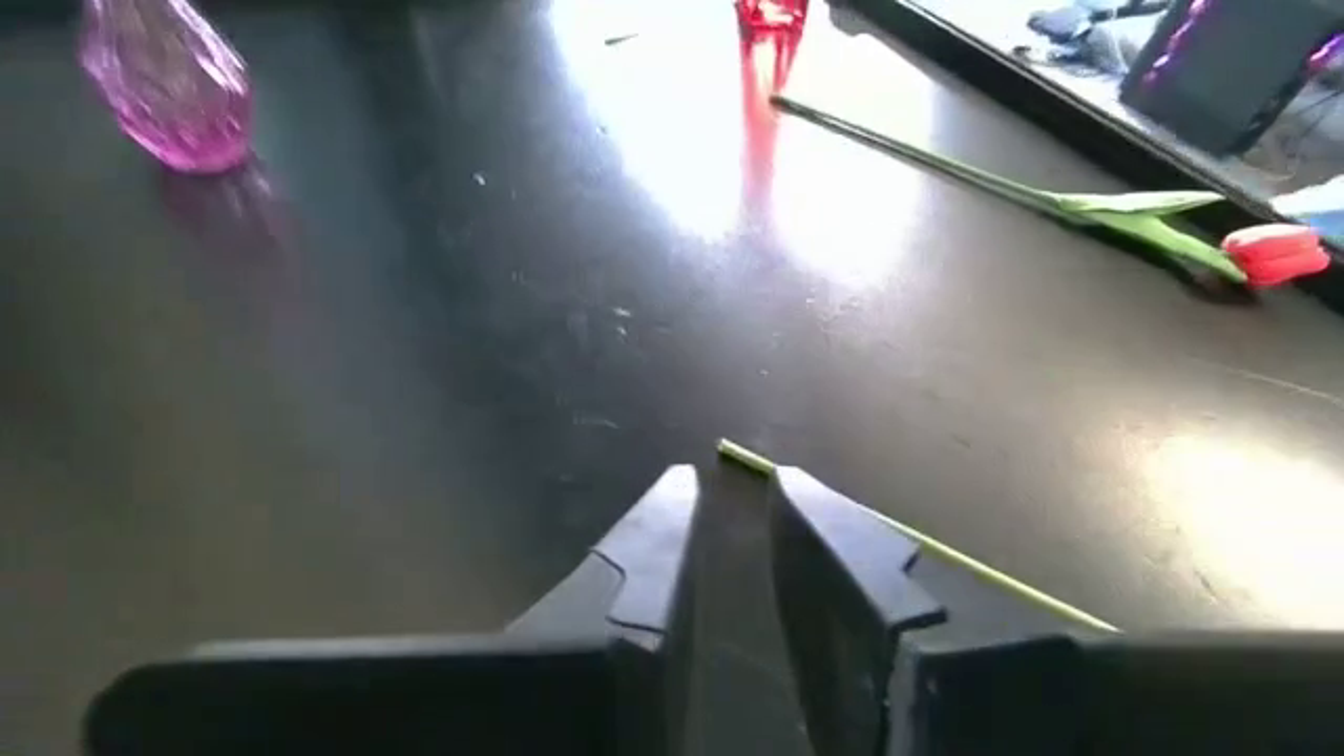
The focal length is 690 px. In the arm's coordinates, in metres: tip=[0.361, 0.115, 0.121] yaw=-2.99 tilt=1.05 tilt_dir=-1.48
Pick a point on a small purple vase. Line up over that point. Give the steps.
Small purple vase: pixel (171, 85)
Going straight down, the gripper lands at: (677, 709)
Offset right in the image: about -0.230 m
Offset up in the image: about 0.234 m
Image right, in the arm's axes = (cos(yaw), sin(yaw)) = (cos(-2.99), sin(-2.99)) = (-0.989, -0.151)
Image up, in the arm's axes = (-sin(yaw), cos(yaw)) = (0.151, -0.989)
Move = offset right * image right + offset up * image up = -0.230 * (-0.989, -0.151) + 0.234 * (0.151, -0.989) = (0.263, -0.197) m
New position = tip + move = (0.361, 0.115) + (0.263, -0.197) = (0.624, -0.082) m
Distance to move = sqrt(0.263^2 + (-0.197)^2) = 0.329 m
Lined up already (within 0.02 m)? 0.329 >= 0.02, so no
